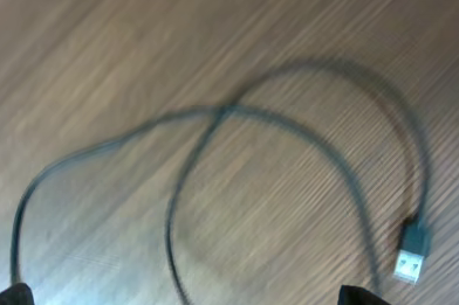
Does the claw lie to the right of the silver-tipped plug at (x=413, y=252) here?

No.

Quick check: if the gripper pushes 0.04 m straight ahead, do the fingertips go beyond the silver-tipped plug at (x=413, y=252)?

No.

